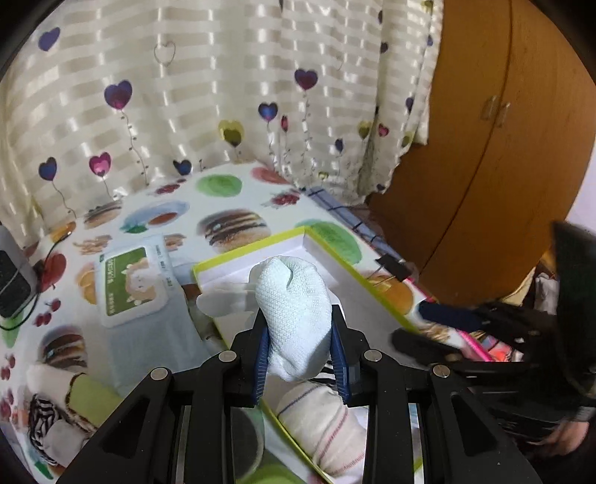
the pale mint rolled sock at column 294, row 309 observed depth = 10 centimeters
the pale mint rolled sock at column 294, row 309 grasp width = 3 centimeters
